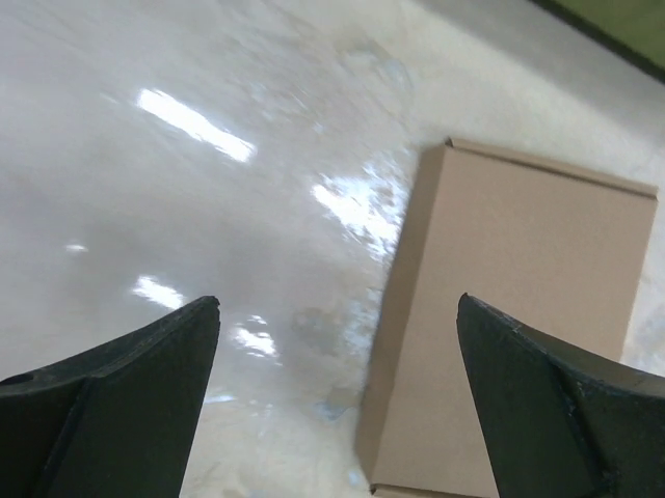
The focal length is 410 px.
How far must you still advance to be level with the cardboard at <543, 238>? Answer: Looks like 7.1 cm.
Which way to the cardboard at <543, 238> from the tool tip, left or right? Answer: Right, I think.
